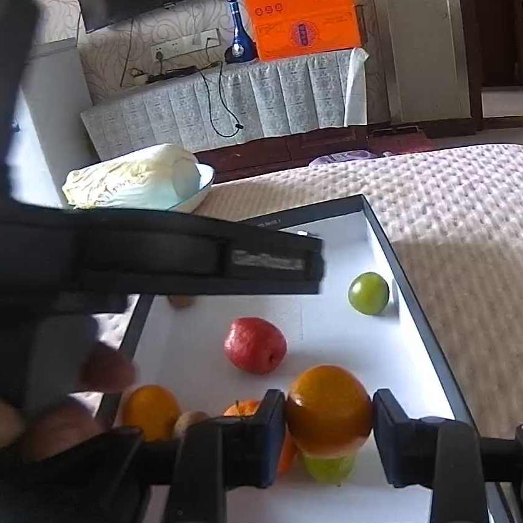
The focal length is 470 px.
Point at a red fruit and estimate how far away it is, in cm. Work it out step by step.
Location: (255, 345)
Endpoints: (227, 335), (284, 357)
Span in the image = sqrt((284 - 227)^2 + (357 - 335)^2) = 61 px
Actual span ≈ 3.5 cm
Distance from the camera = focal length * actual span / span in the image = 470 * 3.5 / 61 = 27.0 cm
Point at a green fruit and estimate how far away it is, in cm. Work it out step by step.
Location: (369, 293)
Endpoints: (369, 271), (369, 315)
Span in the image = 315 - 271 = 44 px
Actual span ≈ 2.9 cm
Distance from the camera = focal length * actual span / span in the image = 470 * 2.9 / 44 = 31.0 cm
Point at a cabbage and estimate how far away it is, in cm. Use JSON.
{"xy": [138, 184], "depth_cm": 48.2}
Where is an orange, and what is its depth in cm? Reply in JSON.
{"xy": [328, 409], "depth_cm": 12.7}
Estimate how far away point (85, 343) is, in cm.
13.5
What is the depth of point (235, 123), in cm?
175.4
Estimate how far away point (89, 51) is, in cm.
191.9
